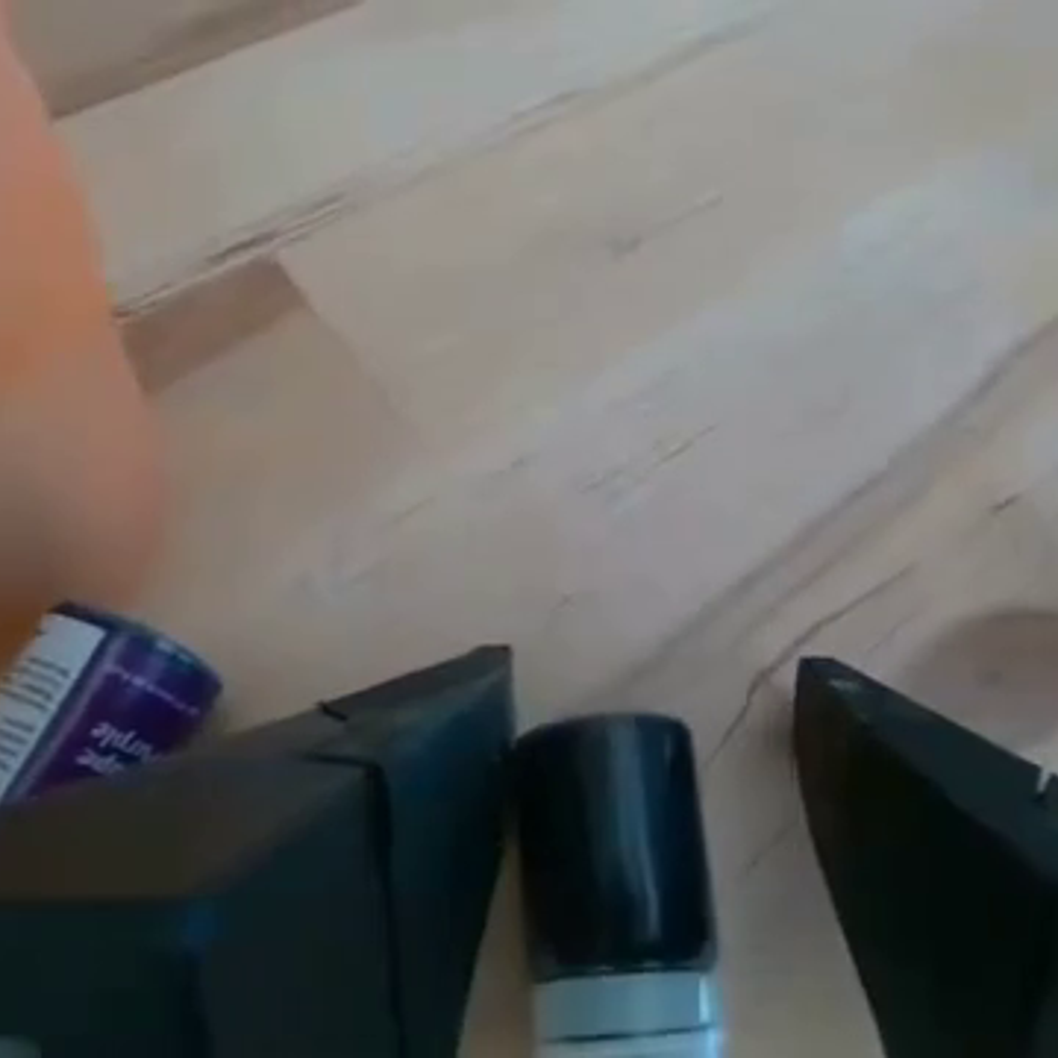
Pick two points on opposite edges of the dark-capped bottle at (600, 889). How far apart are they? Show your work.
True span ≈ 1.7 cm
Edge pixels: (525, 896), (710, 881)
Span in pixels = √((710 - 525)² + (896 - 881)²) = 186 px
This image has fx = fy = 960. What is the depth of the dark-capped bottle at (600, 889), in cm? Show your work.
Distance from the camera = focal length × true span / span in pixels = 960 × 1.7 / 186 = 8.8 cm
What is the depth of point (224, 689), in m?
0.093
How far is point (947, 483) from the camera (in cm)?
10.6
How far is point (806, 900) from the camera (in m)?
0.088
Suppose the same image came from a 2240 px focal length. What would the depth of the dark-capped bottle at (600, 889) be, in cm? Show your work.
Distance from the camera = focal length × true span / span in pixels = 2240 × 1.7 / 186 = 20.5 cm
